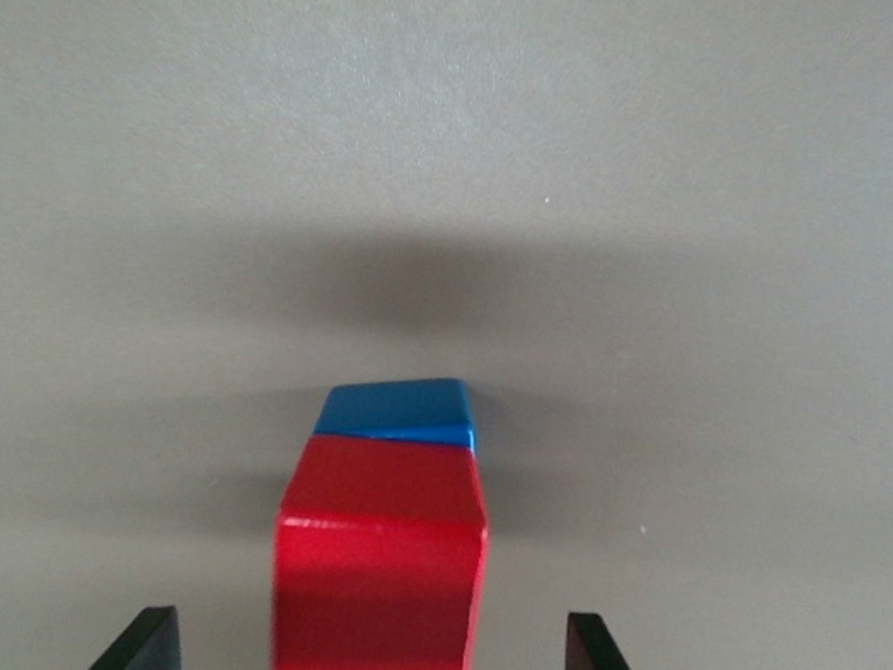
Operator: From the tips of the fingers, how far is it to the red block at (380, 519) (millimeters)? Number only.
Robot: 45
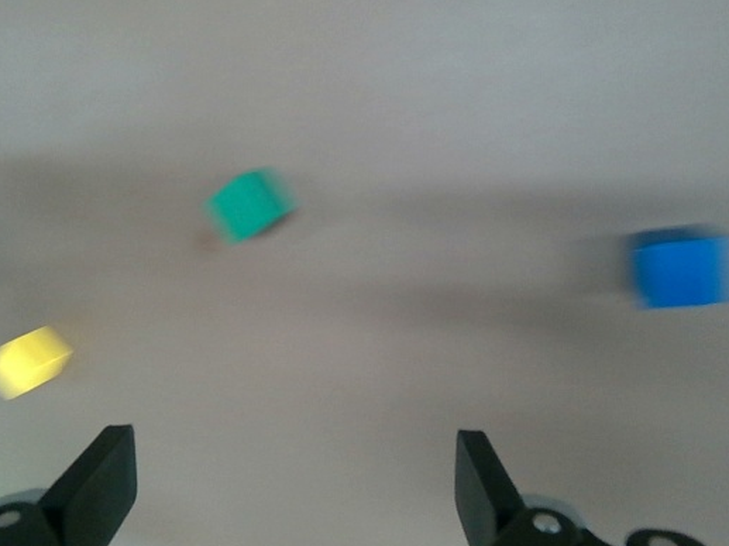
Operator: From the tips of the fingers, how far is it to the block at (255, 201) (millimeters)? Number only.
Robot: 347
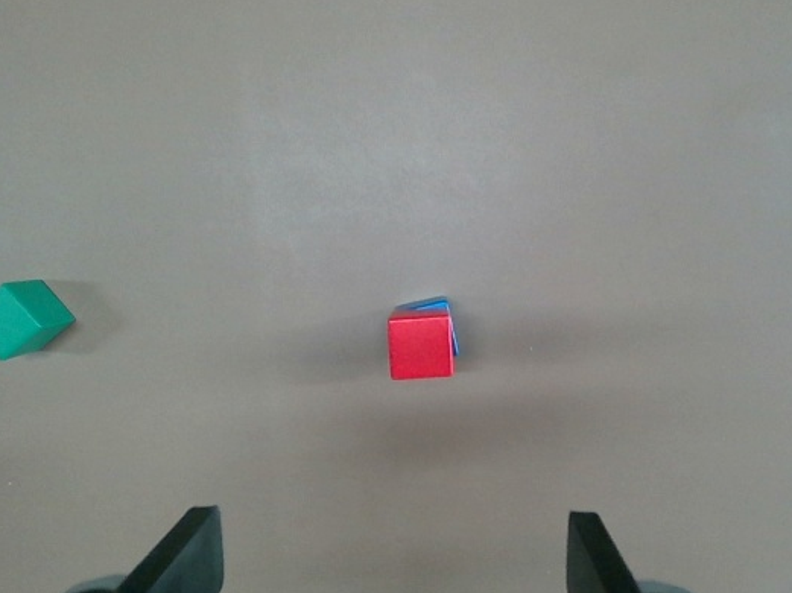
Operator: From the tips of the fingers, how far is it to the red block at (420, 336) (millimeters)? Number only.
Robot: 291
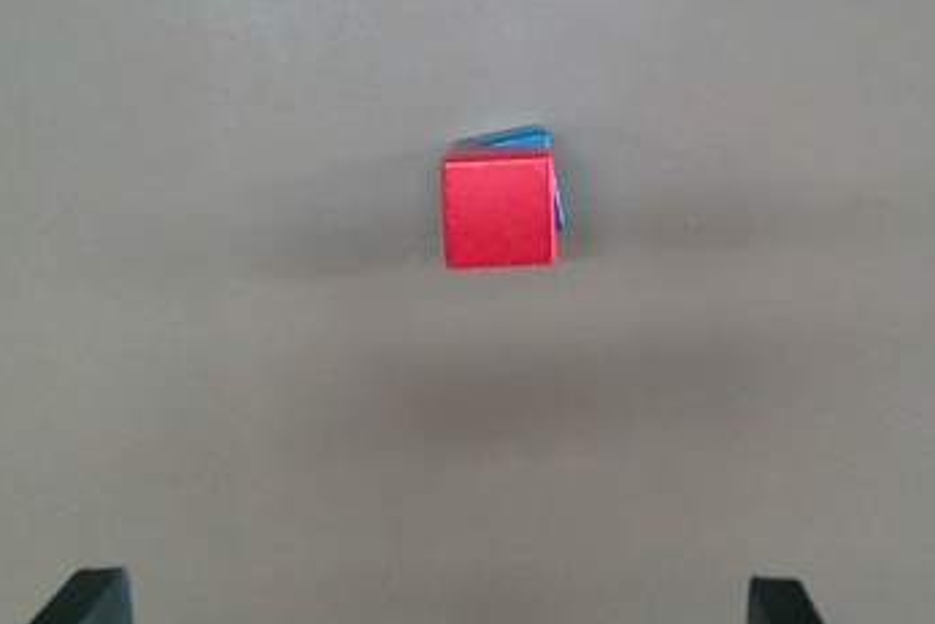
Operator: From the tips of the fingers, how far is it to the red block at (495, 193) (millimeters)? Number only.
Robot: 295
